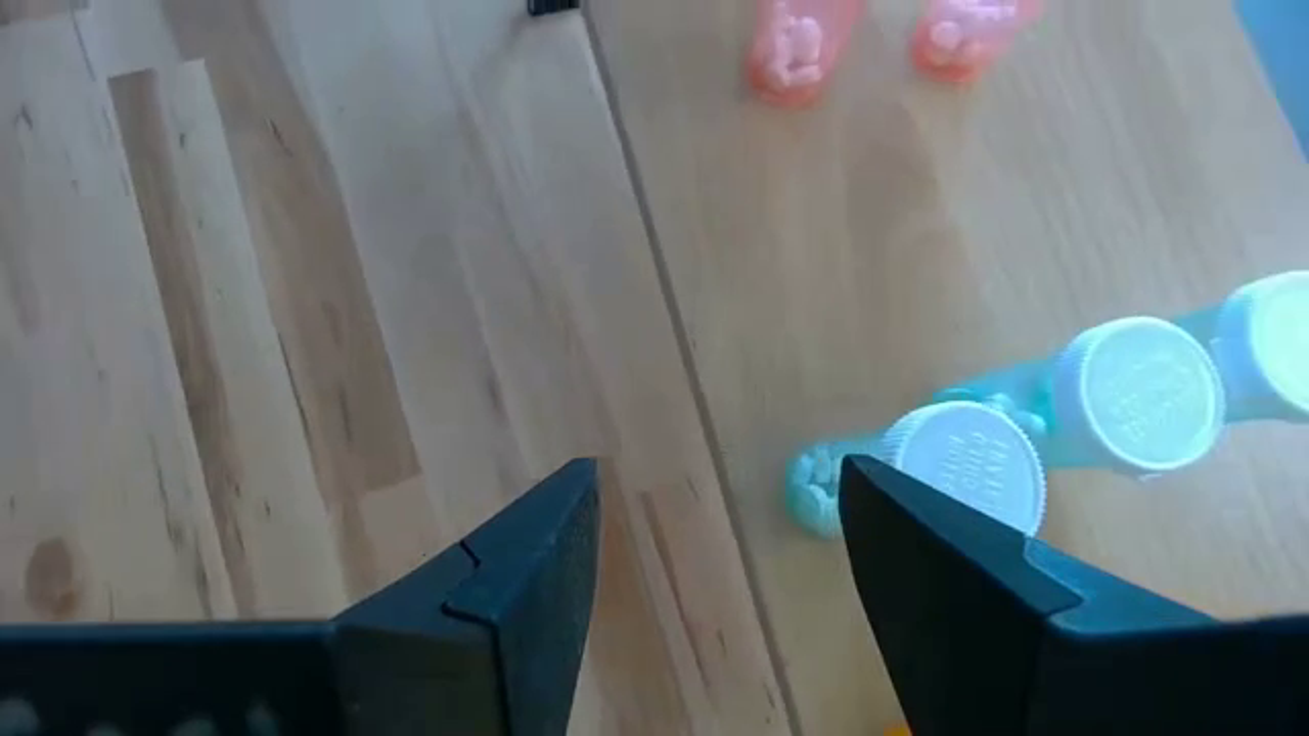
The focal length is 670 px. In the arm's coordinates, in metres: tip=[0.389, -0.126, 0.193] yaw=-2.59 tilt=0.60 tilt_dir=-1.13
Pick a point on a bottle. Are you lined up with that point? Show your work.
Bottle: pixel (1252, 330)
Where the gripper would land if lowered straight down: (655, 512)
Error right in the picture ≈ 0.091 m
Error up in the picture ≈ 0.026 m
Picture right, in the arm's axes = (cos(yaw), sin(yaw)) = (cos(-2.59), sin(-2.59)) = (-0.852, -0.524)
Picture up, in the arm's axes = (-sin(yaw), cos(yaw)) = (0.524, -0.852)
Move = error right · picture right + error up · picture up = 0.091 · (-0.852, -0.524) + 0.026 · (0.524, -0.852) = (-0.064, -0.070) m
Target = tip + move = (0.389, -0.126) + (-0.064, -0.070) = (0.325, -0.196) m
Distance to move = √((-0.064)² + (-0.070)²) = 0.095 m
Lined up (within 0.02 m)? 0.095 ≥ 0.02, so no
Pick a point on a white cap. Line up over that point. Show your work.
White cap: pixel (956, 446)
Where the gripper would land if lowered straight down: (655, 512)
Error right in the picture ≈ 0.035 m
Error up in the picture ≈ 0.005 m
Picture right, in the arm's axes = (cos(yaw), sin(yaw)) = (cos(-2.59), sin(-2.59)) = (-0.852, -0.524)
Picture up, in the arm's axes = (-sin(yaw), cos(yaw)) = (0.524, -0.852)
Move = error right · picture right + error up · picture up = 0.035 · (-0.852, -0.524) + 0.005 · (0.524, -0.852) = (-0.027, -0.023) m
Target = tip + move = (0.389, -0.126) + (-0.027, -0.023) = (0.362, -0.149) m
Distance to move = √((-0.027)² + (-0.023)²) = 0.035 m
Lined up before moving (within 0.02 m)? 0.035 ≥ 0.02, so no
